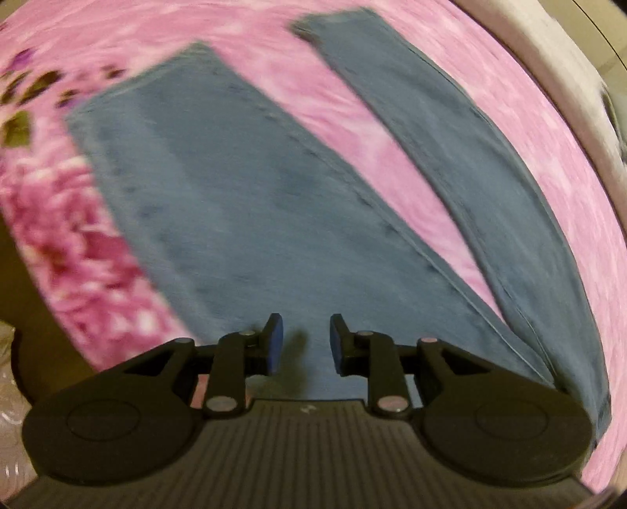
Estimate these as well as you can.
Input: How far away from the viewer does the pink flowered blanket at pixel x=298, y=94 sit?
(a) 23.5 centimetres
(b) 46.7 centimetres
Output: (a) 23.5 centimetres
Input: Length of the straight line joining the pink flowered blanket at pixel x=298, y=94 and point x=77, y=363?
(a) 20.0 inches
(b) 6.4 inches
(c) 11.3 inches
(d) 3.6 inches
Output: (c) 11.3 inches
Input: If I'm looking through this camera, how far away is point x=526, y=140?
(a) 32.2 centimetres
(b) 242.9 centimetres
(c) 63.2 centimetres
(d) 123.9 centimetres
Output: (a) 32.2 centimetres
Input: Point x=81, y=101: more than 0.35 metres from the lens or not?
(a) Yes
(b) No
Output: (b) No
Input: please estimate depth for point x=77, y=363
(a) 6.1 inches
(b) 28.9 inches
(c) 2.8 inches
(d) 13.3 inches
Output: (a) 6.1 inches
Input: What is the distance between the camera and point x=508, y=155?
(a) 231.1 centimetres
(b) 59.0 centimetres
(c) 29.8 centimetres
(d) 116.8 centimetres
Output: (c) 29.8 centimetres
